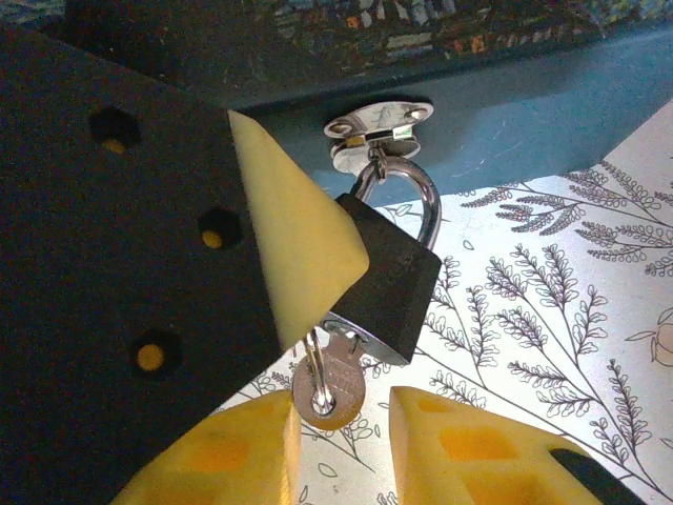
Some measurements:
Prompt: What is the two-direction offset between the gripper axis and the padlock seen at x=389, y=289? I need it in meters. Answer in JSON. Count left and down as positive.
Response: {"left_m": -0.01, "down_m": -0.03}

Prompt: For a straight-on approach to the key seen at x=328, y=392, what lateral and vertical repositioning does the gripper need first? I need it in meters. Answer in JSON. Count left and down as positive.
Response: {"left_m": 0.00, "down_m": -0.01}

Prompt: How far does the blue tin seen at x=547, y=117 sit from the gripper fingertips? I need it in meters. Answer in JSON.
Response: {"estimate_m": 0.09}

